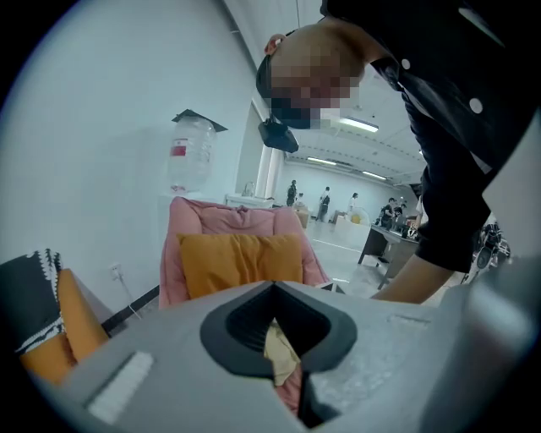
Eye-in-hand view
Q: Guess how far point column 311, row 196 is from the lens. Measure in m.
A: Its depth is about 4.71 meters.
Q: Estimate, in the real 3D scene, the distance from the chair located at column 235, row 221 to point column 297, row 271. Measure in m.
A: My estimate is 0.34 meters.
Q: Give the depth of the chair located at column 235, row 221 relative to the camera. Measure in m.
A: I'd estimate 0.55 meters.
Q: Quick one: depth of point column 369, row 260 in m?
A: Somewhere near 2.17 meters.
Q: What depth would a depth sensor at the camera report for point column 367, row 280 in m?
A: The camera is 1.56 meters from point column 367, row 280.
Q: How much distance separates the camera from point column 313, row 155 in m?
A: Maybe 4.17 meters.
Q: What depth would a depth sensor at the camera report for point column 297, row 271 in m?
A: Estimated at 0.50 meters.
